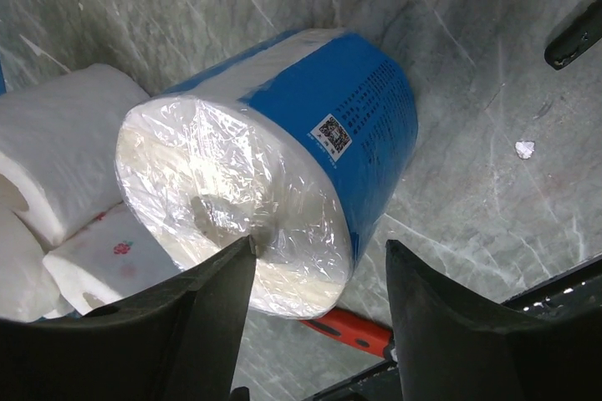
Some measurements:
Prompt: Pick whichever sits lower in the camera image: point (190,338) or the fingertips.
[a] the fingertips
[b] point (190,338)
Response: [b]

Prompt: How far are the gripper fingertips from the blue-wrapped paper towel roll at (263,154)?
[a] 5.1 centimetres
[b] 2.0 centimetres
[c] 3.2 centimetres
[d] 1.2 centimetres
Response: [a]

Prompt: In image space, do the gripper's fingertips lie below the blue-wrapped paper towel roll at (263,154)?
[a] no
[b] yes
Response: [b]

